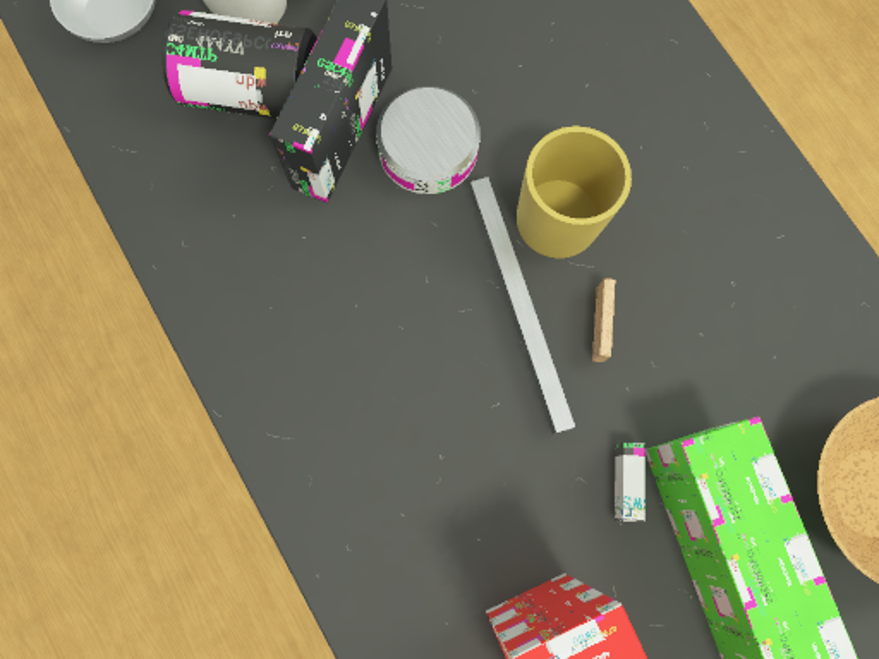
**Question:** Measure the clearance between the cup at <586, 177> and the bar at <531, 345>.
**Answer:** about 1.3 cm

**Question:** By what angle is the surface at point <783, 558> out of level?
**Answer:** about 0°

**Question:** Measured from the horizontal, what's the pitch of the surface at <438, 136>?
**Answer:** about 0°

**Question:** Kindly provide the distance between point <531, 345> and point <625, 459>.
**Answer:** about 11.1 cm

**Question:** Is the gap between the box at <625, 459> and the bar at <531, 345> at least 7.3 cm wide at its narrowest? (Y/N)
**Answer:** N

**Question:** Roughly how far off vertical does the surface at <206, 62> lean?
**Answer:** about 59°

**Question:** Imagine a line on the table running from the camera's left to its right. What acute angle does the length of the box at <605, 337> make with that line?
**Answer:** about 84°

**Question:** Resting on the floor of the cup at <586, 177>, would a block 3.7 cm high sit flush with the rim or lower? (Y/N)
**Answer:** Y

